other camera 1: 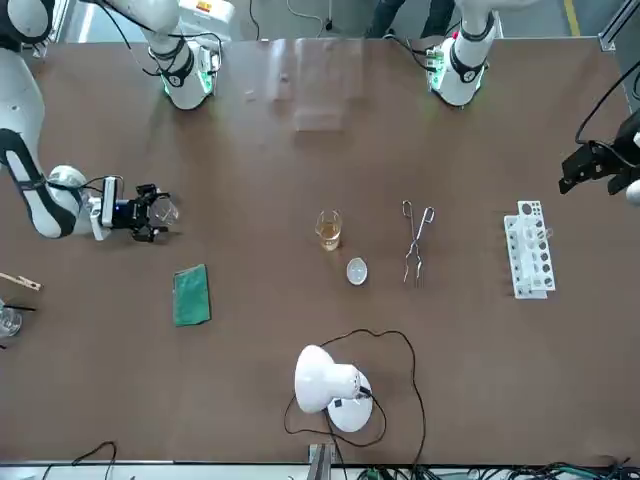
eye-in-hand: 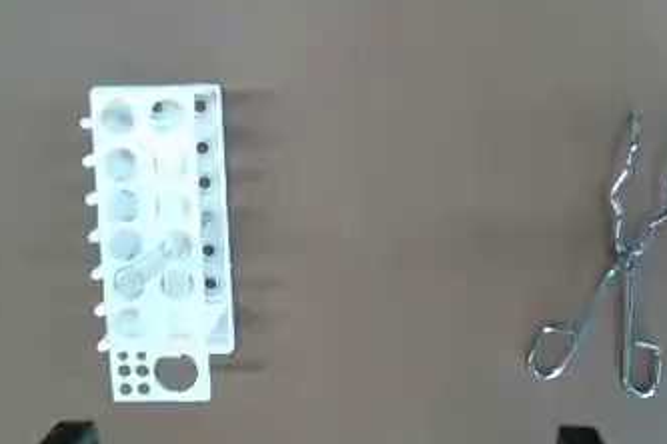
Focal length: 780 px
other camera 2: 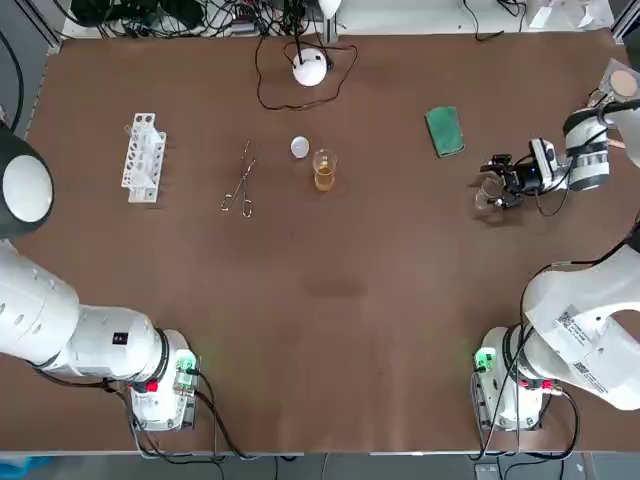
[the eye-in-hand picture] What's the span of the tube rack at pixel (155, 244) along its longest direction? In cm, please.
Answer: 22.0 cm.
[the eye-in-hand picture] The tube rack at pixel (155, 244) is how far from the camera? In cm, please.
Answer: 53.9 cm.
